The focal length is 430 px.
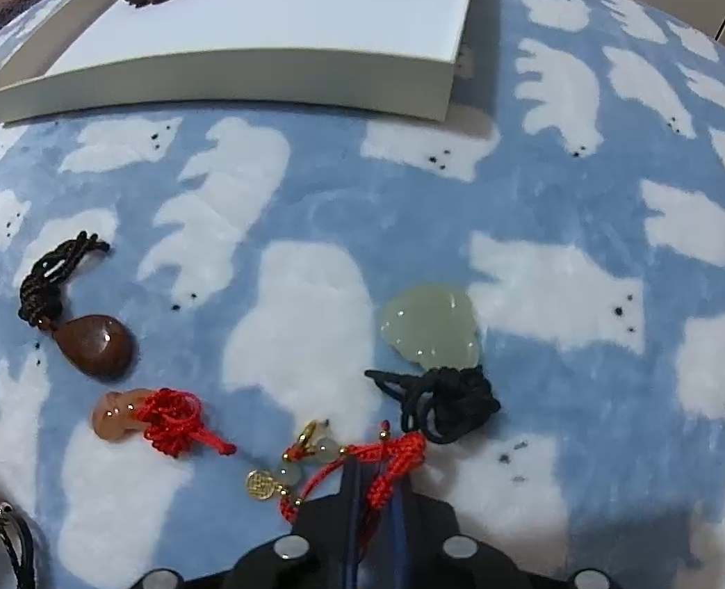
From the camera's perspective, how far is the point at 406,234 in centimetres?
15.8

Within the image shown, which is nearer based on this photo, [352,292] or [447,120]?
[352,292]

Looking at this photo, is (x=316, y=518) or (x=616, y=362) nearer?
(x=316, y=518)

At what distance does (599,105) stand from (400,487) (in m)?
0.215

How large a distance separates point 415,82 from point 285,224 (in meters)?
0.081

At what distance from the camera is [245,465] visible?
0.412 ft

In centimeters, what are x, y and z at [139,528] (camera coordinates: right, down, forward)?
(-7.8, 7.8, 11.6)

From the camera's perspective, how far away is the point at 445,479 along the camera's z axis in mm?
121

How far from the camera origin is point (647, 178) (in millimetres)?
169

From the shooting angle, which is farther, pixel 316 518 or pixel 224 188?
pixel 224 188

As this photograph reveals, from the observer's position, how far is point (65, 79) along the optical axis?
0.182m

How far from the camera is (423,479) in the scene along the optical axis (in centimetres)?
12.2

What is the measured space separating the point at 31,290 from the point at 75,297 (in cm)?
2.1

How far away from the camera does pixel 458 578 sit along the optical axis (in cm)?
6.7

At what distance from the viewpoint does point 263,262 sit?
0.512 ft

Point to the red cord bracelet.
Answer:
(371, 453)

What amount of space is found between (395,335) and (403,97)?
0.347ft

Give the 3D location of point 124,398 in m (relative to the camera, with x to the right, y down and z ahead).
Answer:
(-0.086, 0.035, 0.133)
